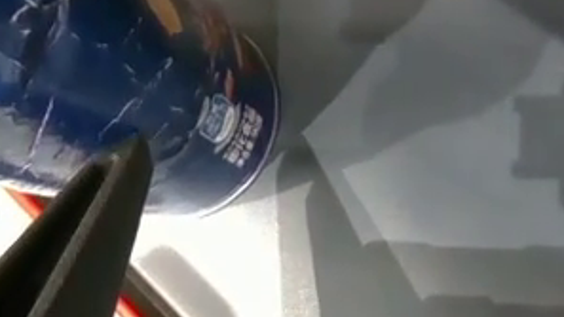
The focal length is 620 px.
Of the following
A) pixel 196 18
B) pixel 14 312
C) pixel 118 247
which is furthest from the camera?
pixel 196 18

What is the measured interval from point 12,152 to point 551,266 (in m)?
0.148

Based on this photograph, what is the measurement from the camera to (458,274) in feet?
0.610

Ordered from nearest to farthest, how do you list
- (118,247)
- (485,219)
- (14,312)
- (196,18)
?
(14,312), (118,247), (196,18), (485,219)

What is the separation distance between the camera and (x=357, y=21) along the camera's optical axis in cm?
21.8

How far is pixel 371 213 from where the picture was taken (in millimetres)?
198

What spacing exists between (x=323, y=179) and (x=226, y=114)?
0.051 metres

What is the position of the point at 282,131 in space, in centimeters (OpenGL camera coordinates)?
(0.1, 0.9, -21.4)

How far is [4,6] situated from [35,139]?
0.029 meters

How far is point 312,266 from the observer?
199mm

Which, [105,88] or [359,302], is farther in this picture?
[359,302]

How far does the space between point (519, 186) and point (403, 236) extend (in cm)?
4.0

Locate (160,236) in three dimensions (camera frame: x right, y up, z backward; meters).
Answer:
(-0.041, -0.027, -0.218)

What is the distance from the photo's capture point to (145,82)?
0.420 feet

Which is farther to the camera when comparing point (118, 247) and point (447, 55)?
point (447, 55)

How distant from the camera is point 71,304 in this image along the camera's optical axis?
90 mm

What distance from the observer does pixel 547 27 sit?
0.200m

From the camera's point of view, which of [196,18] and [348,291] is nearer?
[196,18]

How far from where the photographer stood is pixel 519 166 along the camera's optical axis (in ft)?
0.624

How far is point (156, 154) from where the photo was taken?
0.480ft

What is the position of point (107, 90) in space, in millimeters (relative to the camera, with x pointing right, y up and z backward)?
(-32, 13, -119)

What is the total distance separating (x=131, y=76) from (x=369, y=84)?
0.105 m
